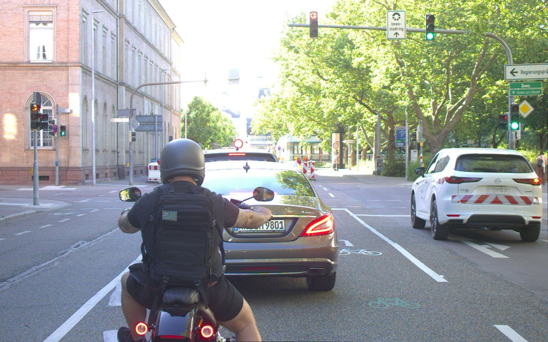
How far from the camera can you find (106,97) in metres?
53.3

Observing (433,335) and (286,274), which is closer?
(433,335)

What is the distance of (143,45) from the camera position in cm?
6560

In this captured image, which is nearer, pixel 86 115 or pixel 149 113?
pixel 86 115

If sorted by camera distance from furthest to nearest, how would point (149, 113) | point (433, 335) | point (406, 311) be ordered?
point (149, 113) → point (406, 311) → point (433, 335)

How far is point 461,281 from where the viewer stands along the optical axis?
38.8 ft

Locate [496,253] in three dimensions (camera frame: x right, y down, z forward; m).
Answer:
(3.56, 1.36, 15.53)

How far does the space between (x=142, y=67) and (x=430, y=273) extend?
55543mm

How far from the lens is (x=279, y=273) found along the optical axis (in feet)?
31.5

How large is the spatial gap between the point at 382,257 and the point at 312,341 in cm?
672

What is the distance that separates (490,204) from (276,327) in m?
8.59

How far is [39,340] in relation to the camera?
825 cm

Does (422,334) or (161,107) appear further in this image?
(161,107)

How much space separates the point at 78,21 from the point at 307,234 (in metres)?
40.5

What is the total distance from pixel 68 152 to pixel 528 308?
40.5 meters

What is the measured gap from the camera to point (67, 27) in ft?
158

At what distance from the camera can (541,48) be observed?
49672 mm

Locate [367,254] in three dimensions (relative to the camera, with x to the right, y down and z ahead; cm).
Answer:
(147, 132, 1503)

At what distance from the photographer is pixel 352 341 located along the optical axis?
8.09 meters

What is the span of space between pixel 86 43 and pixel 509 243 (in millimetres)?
34655

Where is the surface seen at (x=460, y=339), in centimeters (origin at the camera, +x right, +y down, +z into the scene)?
(158, 143, 820)

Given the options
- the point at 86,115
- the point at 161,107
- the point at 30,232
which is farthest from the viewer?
the point at 161,107

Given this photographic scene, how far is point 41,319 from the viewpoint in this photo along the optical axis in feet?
30.5
